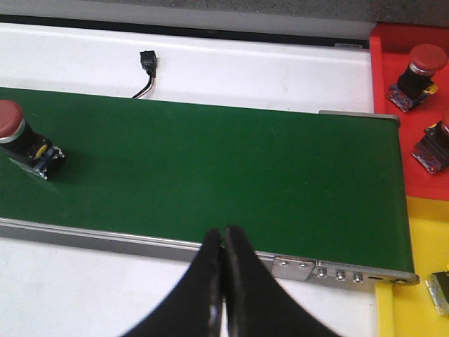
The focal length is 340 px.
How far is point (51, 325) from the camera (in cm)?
33.1
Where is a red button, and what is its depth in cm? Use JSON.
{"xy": [11, 114], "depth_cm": 28.2}
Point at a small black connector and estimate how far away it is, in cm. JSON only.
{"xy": [149, 61], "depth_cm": 47.7}
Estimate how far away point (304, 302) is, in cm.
32.9
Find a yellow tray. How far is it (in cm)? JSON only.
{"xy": [407, 312], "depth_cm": 31.7}
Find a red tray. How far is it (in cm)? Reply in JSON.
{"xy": [391, 40], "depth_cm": 45.5}
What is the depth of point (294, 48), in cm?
49.3
